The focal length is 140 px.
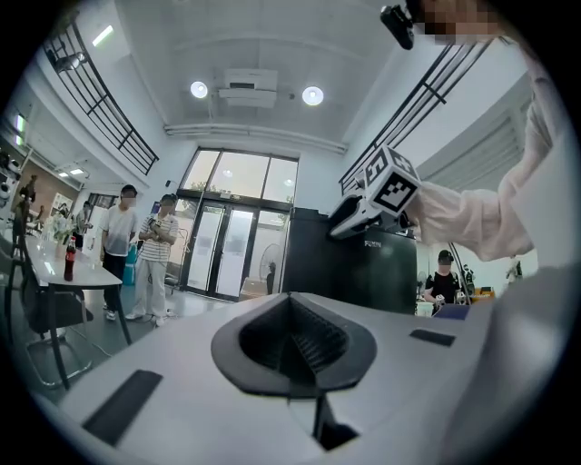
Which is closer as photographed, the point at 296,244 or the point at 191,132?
the point at 296,244

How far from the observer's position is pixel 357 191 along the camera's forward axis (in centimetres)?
26.1

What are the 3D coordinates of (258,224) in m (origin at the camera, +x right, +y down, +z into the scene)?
(-0.824, -0.076, 3.535)

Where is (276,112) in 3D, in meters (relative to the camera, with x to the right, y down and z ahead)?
(-0.410, -3.587, 3.499)

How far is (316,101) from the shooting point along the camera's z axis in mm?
2660

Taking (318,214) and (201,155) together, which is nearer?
(318,214)

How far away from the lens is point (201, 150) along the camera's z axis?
148.98 inches

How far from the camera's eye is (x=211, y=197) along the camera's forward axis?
3360 millimetres

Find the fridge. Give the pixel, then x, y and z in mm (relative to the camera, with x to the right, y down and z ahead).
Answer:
(363, 269), at (175, 99, 294)

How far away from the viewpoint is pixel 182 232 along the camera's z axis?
3085 millimetres

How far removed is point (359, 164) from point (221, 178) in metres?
3.753

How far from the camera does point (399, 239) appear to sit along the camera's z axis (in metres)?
0.325

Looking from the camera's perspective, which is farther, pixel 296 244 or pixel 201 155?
pixel 201 155

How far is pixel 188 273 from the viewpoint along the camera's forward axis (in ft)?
9.696

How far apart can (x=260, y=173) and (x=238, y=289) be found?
127.44 inches

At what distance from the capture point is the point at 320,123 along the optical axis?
12.259 feet

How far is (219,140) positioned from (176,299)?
4.463m

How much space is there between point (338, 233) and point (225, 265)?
3480 millimetres
